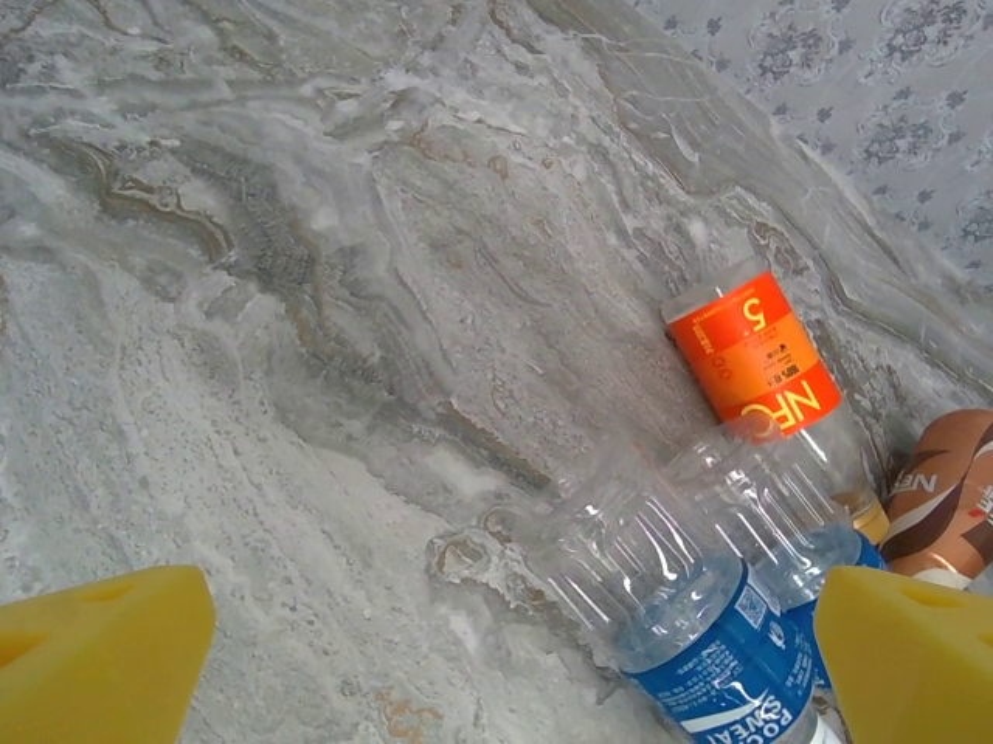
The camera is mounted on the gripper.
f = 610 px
[request] Viewed in portrait after an anticlockwise quarter-turn, does the orange-labelled bottle seen at x=761, y=365 lie toward the top or bottom?
[reply] top
[request] If the blue-labelled bottle seen at x=698, y=620 were slid straight up to the top edge of the photo, would it still be in the right half?
[reply] yes
[request] If the gripper must move toward the orange-labelled bottle seen at x=761, y=365, should it shift left or right in the camera image?
[reply] right
